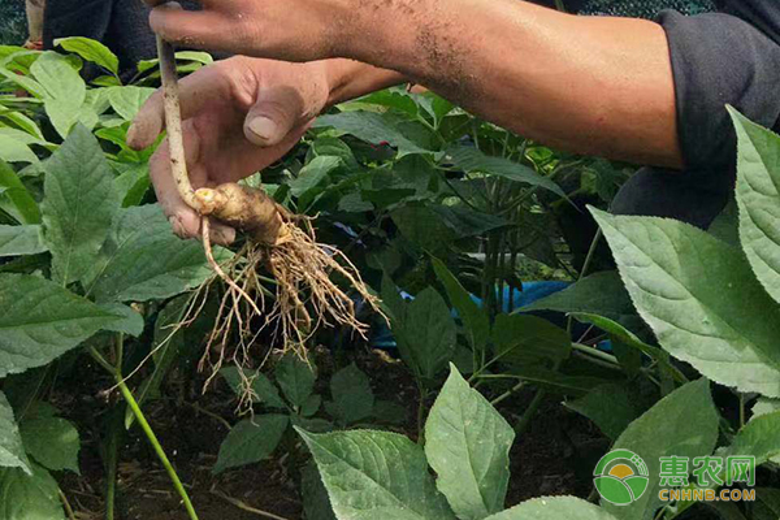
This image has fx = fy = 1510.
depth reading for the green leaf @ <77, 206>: 903 mm
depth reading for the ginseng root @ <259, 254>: 999 mm
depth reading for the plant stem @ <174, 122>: 912 mm
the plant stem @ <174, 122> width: 10 mm
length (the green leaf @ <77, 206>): 93 mm
